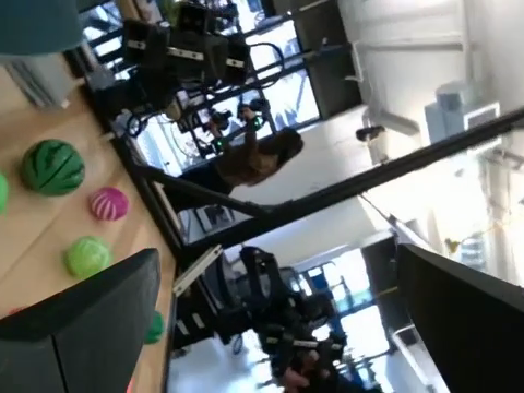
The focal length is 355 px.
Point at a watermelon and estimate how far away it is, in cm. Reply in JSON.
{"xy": [52, 165], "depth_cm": 36.8}
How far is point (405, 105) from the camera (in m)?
4.102
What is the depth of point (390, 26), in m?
3.886
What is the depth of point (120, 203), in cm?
52.1
